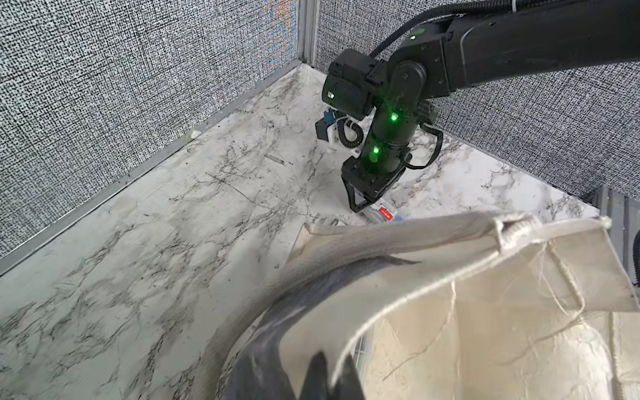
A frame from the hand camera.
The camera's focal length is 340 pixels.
### Give the depth of the spot at pixel 24,300 relative to the camera. Use metres.
0.428 m

### Find the distance between the spot at pixel 2,246 and the camera. Use metres.
0.465 m

### Quick one: the spot at pixel 186,131 or the spot at pixel 134,196, which is farther out from the camera?
The spot at pixel 186,131

### Given the spot at pixel 497,193 and the spot at pixel 129,344, return the one closer to the camera.
The spot at pixel 129,344

### Say the depth of the spot at pixel 170,42. Use metres.
0.549 m

### Next, the distance between the spot at pixel 186,131 and the spot at pixel 2,246. Use metres.
0.314 m

### Determine the distance from the spot at pixel 129,344 to the spot at pixel 497,193. Use metres.
0.625 m

